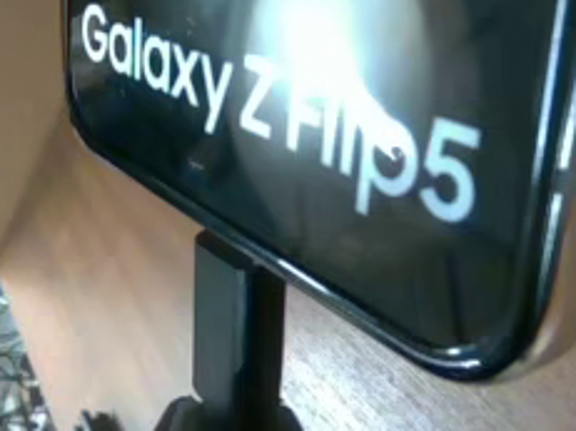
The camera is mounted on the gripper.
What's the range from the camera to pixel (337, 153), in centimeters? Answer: 6.2
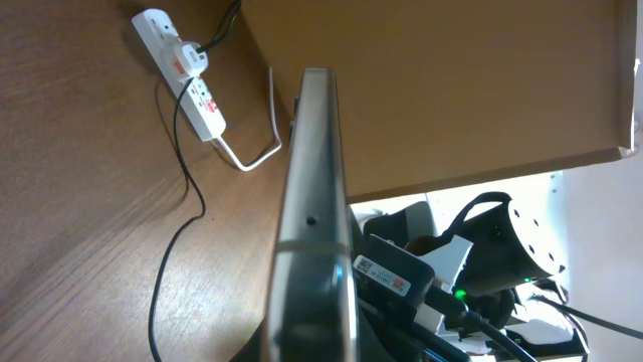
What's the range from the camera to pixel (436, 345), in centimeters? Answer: 19.7
